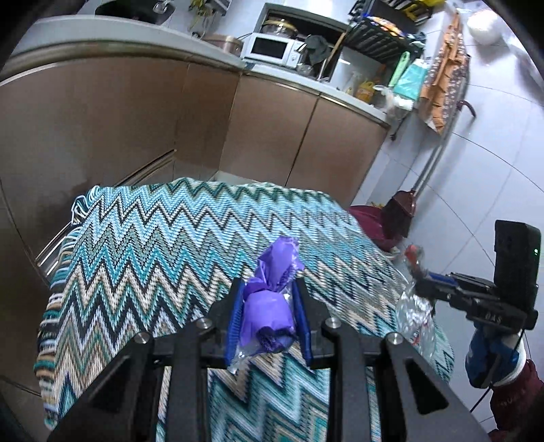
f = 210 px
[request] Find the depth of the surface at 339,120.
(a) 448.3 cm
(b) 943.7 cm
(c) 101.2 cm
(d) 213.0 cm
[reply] c
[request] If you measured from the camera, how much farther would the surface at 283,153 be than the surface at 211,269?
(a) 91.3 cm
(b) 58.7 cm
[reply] a
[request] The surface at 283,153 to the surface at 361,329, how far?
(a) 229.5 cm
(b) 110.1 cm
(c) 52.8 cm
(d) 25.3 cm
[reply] b
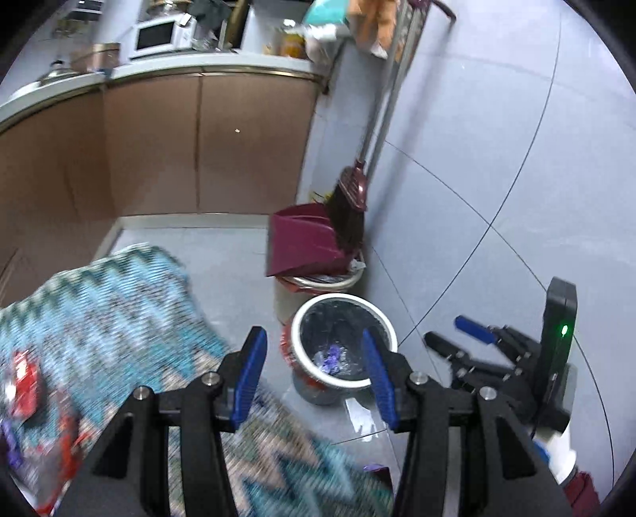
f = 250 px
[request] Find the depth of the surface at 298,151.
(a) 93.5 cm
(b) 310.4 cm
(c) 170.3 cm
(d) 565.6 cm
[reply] a
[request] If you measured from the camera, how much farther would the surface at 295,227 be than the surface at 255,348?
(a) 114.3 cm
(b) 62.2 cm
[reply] b
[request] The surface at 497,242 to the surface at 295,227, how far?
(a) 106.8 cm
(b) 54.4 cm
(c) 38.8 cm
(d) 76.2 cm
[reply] b
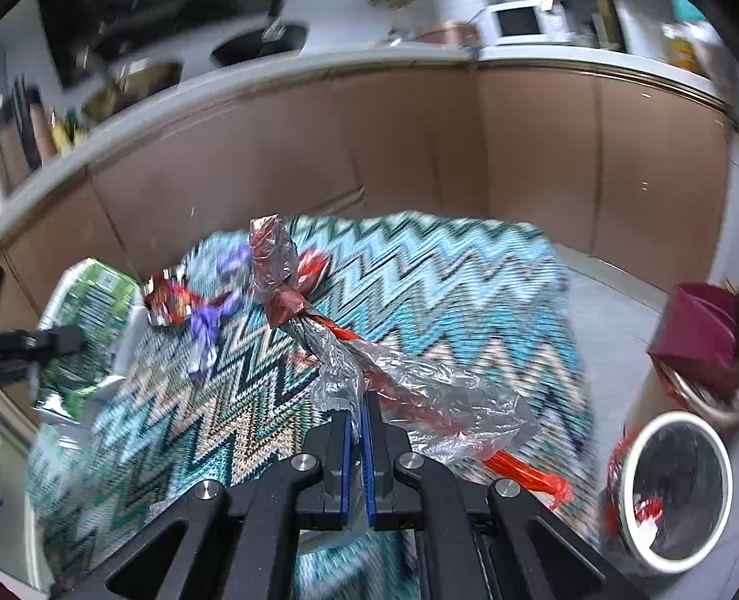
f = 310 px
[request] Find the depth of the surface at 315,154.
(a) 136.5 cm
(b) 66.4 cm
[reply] b
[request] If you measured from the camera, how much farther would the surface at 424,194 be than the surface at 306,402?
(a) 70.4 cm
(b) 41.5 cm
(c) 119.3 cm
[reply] a
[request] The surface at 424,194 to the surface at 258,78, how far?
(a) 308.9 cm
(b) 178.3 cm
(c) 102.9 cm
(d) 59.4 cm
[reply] d
